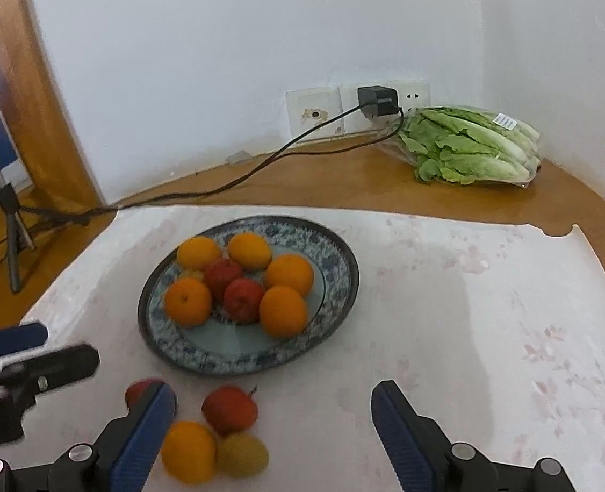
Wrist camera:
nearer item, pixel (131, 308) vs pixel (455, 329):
pixel (455, 329)
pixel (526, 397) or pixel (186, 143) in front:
pixel (526, 397)
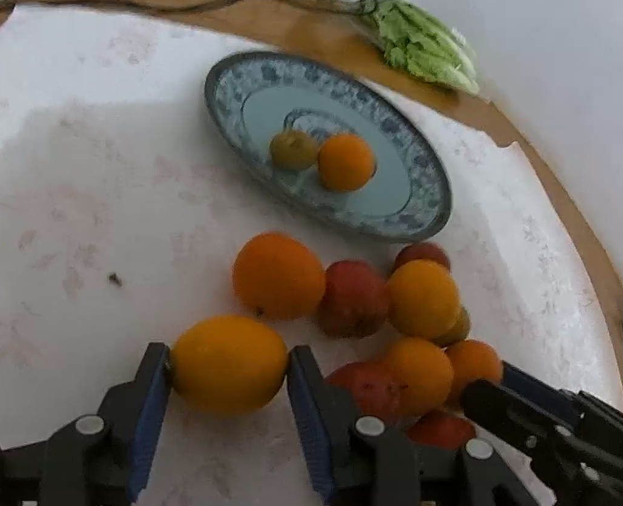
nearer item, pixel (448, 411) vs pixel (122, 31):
pixel (448, 411)
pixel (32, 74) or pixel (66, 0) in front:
pixel (32, 74)
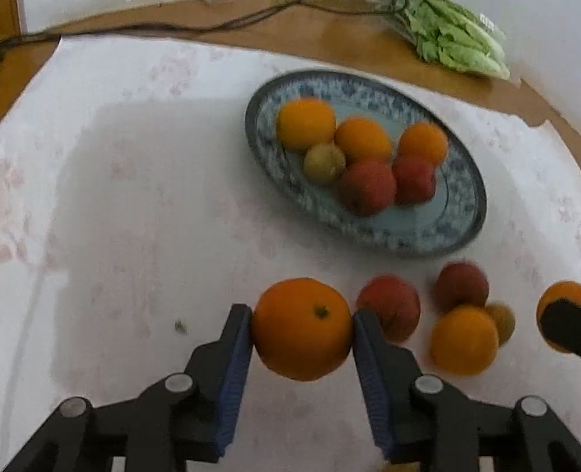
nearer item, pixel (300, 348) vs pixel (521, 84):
pixel (300, 348)
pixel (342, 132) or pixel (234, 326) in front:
pixel (234, 326)
